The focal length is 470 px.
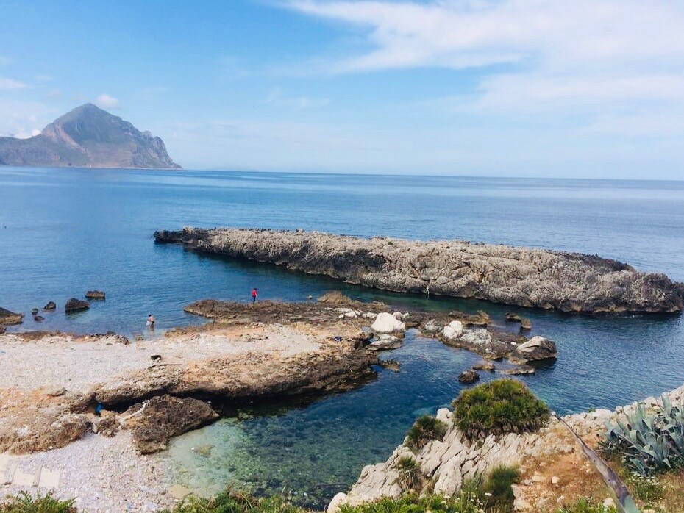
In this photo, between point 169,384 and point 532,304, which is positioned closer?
point 169,384

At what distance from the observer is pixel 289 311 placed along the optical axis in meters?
47.1

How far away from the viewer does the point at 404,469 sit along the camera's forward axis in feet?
61.1

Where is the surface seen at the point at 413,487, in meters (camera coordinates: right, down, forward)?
(2.73, 8.79, 17.73)

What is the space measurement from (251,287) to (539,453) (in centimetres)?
4513

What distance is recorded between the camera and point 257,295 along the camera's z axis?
178ft

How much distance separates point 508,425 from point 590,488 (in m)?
4.56

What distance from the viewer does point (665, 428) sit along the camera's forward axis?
48.4 feet

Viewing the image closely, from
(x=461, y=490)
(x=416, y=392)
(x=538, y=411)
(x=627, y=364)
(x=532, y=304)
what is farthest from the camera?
(x=532, y=304)

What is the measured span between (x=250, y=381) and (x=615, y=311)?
42006 millimetres

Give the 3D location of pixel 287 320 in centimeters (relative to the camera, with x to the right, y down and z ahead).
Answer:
(-507, 603, 4372)

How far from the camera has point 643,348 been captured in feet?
134

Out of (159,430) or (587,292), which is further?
(587,292)

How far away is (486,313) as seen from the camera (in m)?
49.8

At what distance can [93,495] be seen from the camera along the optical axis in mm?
19797

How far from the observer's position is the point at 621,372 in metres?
35.4

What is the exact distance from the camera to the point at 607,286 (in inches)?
2122

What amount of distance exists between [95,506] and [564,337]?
39.3 metres

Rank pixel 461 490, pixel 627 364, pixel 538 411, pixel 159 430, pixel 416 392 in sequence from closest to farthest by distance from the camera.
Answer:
1. pixel 461 490
2. pixel 538 411
3. pixel 159 430
4. pixel 416 392
5. pixel 627 364

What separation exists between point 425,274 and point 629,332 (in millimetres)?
22953

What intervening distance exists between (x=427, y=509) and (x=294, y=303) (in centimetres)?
3745

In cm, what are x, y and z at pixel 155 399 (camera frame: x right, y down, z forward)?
(-1090, 837, 2728)
